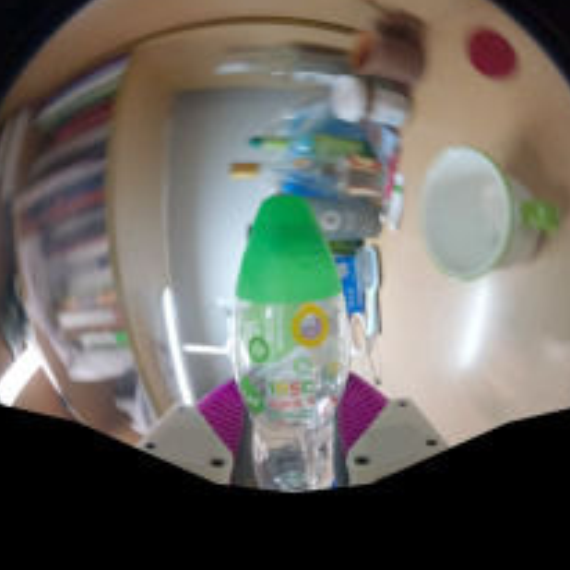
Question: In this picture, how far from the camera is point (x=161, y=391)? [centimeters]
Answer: About 43 cm.

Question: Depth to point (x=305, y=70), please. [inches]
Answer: Its depth is about 11 in.

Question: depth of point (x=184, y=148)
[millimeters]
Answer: Depth: 577 mm.

